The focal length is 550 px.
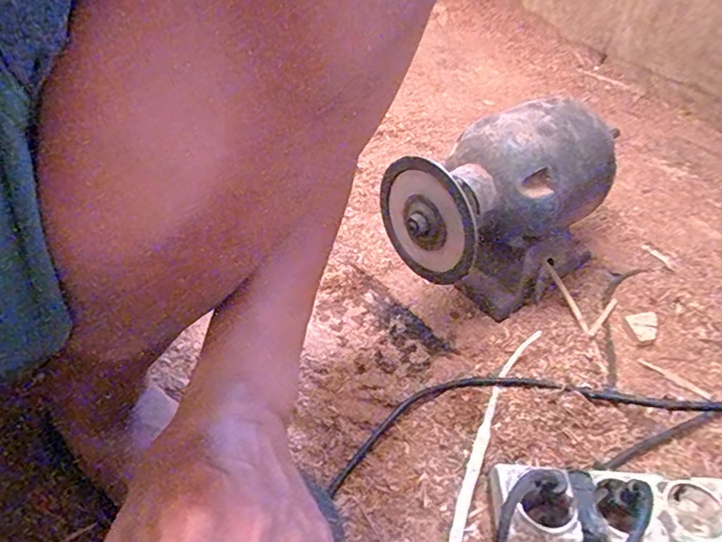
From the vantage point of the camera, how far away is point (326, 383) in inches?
20.65

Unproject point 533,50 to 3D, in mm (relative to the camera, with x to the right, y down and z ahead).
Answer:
(417, -533, 1329)

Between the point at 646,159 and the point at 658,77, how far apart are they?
0.31 metres

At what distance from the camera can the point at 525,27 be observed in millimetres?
1396

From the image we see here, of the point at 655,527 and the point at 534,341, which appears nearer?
the point at 655,527

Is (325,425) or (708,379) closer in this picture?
(325,425)

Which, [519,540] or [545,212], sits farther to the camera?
[545,212]

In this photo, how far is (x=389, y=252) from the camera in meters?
0.68

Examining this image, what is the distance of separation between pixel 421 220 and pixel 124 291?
284 mm

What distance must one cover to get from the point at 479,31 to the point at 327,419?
4.182ft

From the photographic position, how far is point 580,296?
0.63m

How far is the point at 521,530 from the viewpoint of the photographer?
37.8cm

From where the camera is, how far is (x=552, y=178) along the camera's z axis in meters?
0.52

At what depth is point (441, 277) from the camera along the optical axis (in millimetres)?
534

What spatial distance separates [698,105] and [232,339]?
1.19 m

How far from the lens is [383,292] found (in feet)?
2.06

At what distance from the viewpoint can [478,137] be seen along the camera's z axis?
0.54 m

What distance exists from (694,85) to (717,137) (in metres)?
0.13

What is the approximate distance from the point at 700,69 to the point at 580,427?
36.87 inches

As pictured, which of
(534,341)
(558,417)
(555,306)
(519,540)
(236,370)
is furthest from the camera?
(555,306)

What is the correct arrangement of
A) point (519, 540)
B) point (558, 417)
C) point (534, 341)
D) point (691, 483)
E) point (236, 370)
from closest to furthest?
point (236, 370), point (519, 540), point (691, 483), point (558, 417), point (534, 341)

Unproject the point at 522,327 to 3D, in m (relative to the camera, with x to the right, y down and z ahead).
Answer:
(0.173, 0.060, 0.589)

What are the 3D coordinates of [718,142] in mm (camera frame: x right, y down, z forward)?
(675, -242, 1040)
